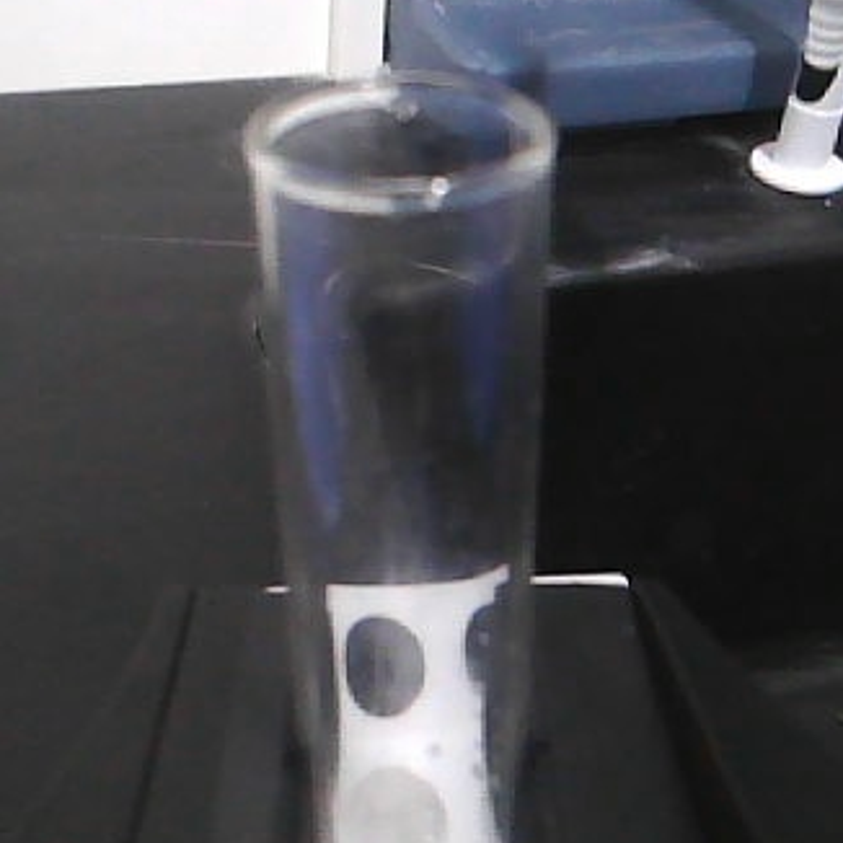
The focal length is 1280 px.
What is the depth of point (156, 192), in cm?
57.0
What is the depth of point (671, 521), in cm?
55.9
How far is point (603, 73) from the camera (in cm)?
52.4
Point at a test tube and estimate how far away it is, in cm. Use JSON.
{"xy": [402, 184], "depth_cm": 8.3}
